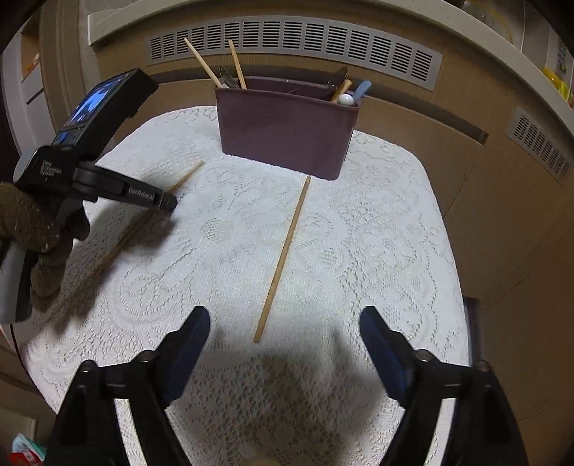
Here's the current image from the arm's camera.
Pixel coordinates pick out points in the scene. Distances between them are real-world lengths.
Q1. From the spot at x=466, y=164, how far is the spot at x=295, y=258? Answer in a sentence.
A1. The distance from the spot at x=466, y=164 to the spot at x=295, y=258 is 0.435m.

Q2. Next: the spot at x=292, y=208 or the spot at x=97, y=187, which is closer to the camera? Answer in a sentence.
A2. In the comparison between the spot at x=292, y=208 and the spot at x=97, y=187, the closer to the camera is the spot at x=97, y=187.

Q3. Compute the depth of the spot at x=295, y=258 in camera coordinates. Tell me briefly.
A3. The depth of the spot at x=295, y=258 is 0.207m.

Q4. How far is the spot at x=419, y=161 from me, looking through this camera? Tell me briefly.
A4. The scene depth at the spot at x=419, y=161 is 0.397m.

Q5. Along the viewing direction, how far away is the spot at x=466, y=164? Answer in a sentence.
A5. In this image, the depth of the spot at x=466, y=164 is roughly 0.358m.

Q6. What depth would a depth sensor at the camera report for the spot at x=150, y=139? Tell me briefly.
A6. The spot at x=150, y=139 sits 0.360m from the camera.

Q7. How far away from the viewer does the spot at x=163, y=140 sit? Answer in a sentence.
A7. The z-distance from the camera to the spot at x=163, y=140 is 0.353m.

